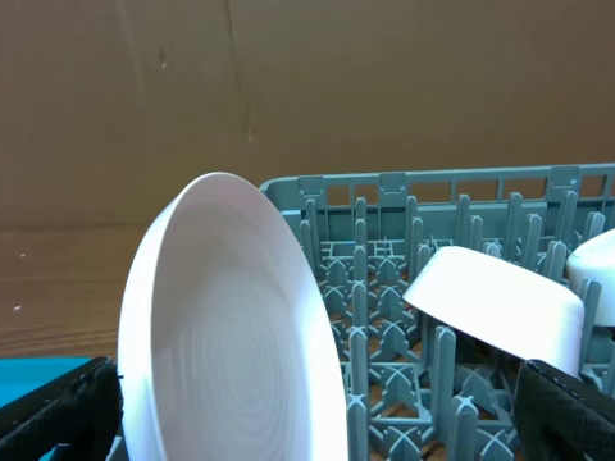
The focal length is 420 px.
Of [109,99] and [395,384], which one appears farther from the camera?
[109,99]

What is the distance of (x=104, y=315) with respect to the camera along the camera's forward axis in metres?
0.454

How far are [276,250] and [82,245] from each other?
488 millimetres

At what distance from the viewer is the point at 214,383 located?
0.582ft

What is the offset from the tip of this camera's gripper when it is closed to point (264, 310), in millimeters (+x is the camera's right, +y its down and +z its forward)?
(-27, 12, 146)

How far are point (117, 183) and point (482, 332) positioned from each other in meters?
0.592

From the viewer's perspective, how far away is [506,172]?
0.455m

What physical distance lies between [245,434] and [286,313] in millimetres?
85

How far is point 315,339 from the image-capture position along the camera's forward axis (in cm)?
26.8

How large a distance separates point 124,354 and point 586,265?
12.68 inches

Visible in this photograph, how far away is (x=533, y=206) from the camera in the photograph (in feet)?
1.503

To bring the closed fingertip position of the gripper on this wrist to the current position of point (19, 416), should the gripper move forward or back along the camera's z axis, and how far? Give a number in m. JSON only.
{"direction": "back", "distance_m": 0.028}

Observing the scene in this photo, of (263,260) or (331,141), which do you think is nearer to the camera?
(263,260)

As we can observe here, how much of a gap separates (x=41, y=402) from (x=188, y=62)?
1.864 feet

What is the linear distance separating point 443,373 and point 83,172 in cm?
61.3

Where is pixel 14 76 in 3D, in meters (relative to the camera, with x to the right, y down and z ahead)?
(-0.417, -0.220, 0.595)

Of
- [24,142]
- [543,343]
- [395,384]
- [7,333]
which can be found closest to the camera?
[543,343]

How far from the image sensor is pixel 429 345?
0.981 feet

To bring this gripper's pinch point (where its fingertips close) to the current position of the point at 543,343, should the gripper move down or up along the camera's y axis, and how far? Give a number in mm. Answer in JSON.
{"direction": "down", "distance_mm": 29}

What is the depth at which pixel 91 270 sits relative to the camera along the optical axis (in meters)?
0.550

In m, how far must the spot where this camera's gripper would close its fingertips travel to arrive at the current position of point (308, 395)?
0.162

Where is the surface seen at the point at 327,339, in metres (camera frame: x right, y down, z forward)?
(0.013, 0.071, 0.270)

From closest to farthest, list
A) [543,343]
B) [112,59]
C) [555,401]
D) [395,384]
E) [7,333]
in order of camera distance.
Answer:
[555,401] < [543,343] < [395,384] < [7,333] < [112,59]

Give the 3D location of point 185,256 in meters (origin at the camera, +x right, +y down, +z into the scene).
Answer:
(-0.050, 0.011, 0.171)

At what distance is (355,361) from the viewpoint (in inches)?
9.92

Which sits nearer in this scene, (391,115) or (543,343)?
(543,343)

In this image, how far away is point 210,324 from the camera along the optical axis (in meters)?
0.187
